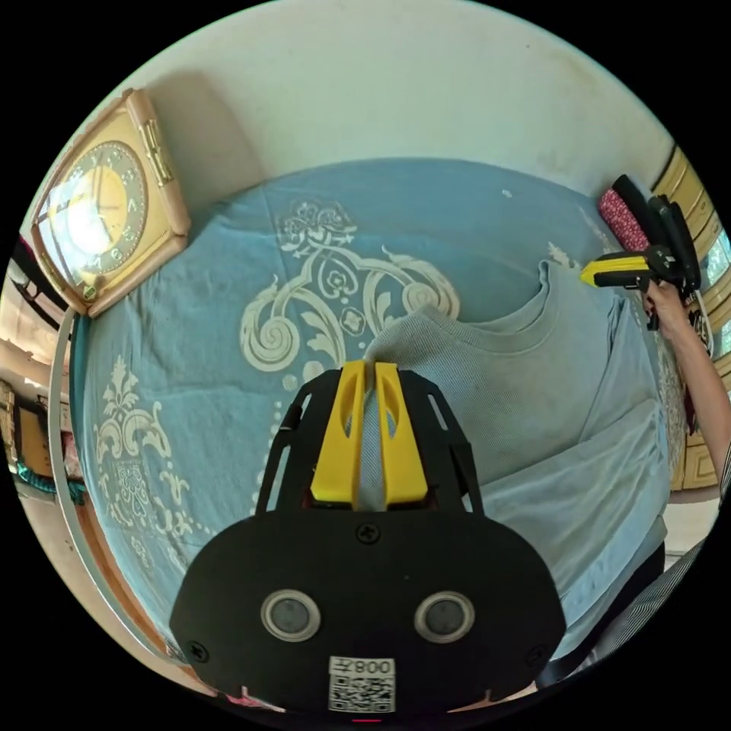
What's the distance to the point at [496, 386] from the camera position, in centimetres? 21.5 cm
What's the distance to the point at [276, 266] from the camera position, in centimetres? 26.0 cm
What's the distance to the point at [248, 224] from the camera position, in centimetres? 28.2 cm
What's the distance to the point at [253, 419] from the camera position, in centimetres? 21.6 cm
What's the distance to the point at [400, 288] from the camera position, in centimetres? 25.1 cm
What's the distance to the point at [427, 199] from the camera position, in centimetres? 29.5 cm
